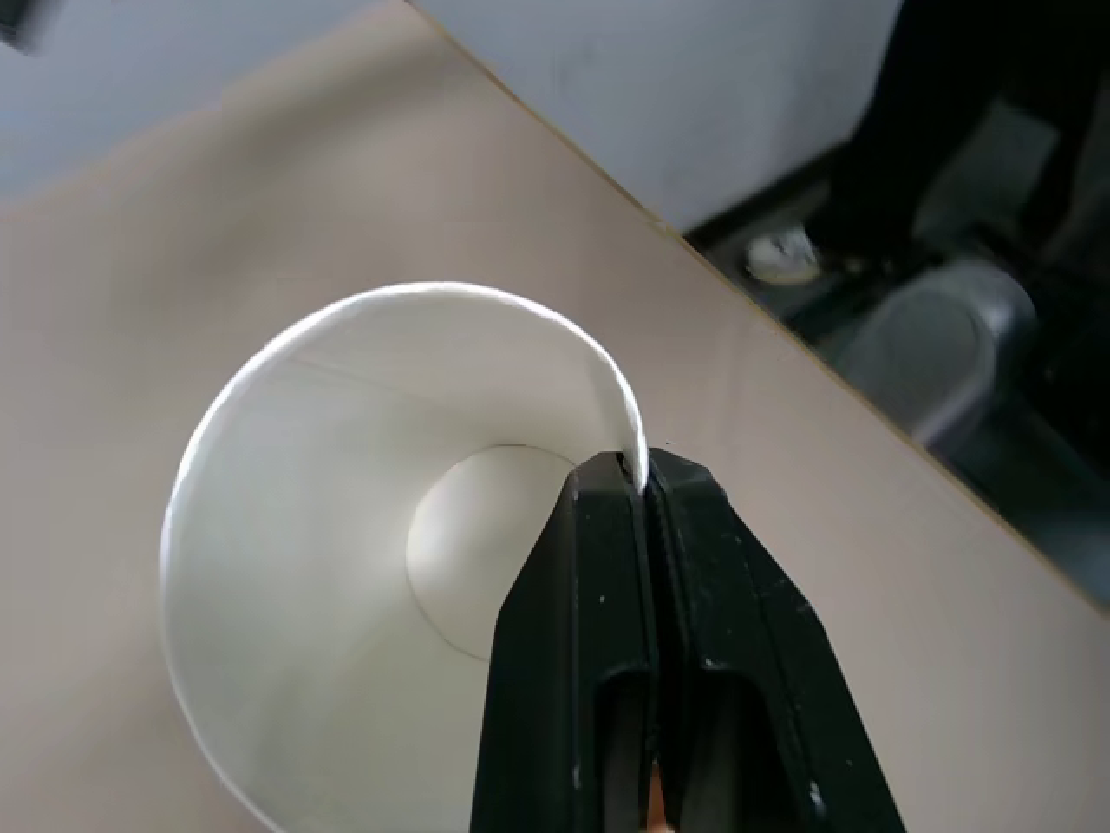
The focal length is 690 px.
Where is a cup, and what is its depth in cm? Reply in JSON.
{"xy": [349, 521], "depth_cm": 13.0}
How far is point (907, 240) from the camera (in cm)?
99.8
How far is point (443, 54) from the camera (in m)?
0.469
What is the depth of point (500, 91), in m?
0.435
